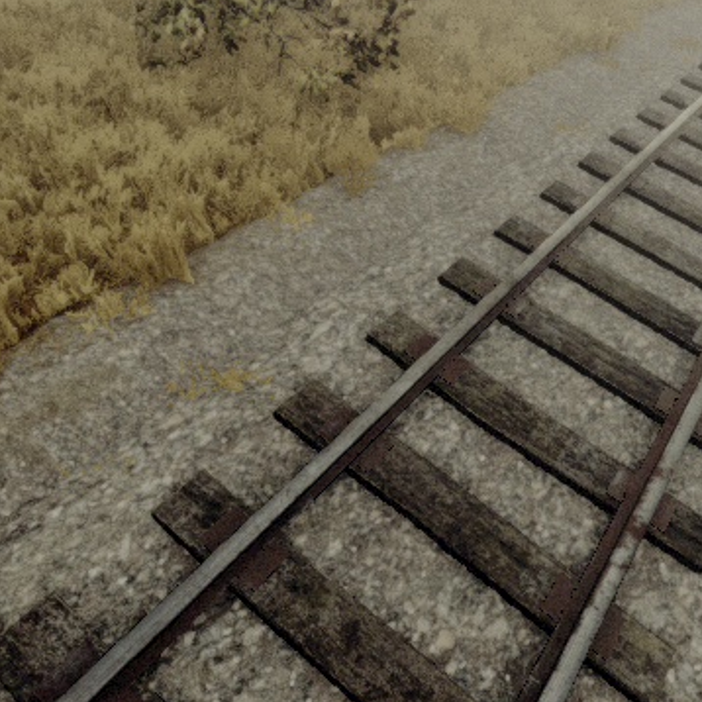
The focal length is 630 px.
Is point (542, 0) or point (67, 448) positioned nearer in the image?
point (67, 448)

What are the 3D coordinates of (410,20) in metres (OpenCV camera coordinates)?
(0.78, -4.73, 9.77)

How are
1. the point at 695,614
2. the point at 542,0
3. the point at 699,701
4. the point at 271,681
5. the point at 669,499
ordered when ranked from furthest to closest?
the point at 542,0 > the point at 669,499 > the point at 695,614 > the point at 699,701 > the point at 271,681

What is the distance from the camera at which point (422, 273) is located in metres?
5.29

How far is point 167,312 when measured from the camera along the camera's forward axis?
4.41 metres

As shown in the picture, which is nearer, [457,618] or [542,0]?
[457,618]

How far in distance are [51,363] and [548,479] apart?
3.28 m

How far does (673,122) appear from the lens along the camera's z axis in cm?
836

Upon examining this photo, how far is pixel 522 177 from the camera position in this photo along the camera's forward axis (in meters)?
6.98

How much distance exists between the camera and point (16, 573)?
9.00 feet

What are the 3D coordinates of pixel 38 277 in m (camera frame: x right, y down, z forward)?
(-2.62, -0.60, 5.03)

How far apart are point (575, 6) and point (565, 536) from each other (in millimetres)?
12179

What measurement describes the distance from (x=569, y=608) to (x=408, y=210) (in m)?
3.92

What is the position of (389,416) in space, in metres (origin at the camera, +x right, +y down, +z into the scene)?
(0.22, 0.43, 3.98)

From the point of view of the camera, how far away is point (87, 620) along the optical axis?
2.68 meters

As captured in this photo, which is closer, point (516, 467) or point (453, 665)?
point (453, 665)

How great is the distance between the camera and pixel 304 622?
2.93m

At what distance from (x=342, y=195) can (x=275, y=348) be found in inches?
93.2

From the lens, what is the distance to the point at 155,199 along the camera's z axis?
566 centimetres

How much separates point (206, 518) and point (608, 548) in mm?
2322

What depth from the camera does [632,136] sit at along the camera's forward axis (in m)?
8.24

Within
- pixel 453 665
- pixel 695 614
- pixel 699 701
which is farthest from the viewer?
pixel 695 614

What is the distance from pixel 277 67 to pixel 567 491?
629 cm
